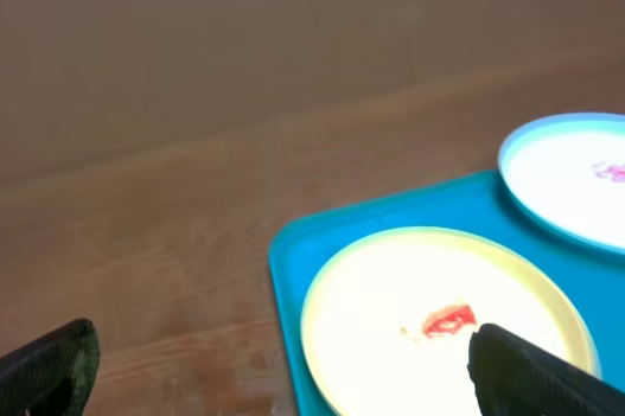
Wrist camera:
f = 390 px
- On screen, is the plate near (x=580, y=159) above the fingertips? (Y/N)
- Y
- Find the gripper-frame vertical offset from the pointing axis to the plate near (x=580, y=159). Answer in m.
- 0.057 meters down
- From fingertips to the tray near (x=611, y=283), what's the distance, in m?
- 0.318 meters
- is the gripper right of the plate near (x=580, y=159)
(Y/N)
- N
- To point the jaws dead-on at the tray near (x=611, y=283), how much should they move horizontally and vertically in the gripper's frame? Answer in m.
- 0.249 meters right / 0.111 meters down
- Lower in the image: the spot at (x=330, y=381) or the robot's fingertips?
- the spot at (x=330, y=381)
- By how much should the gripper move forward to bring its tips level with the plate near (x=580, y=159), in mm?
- 295 millimeters
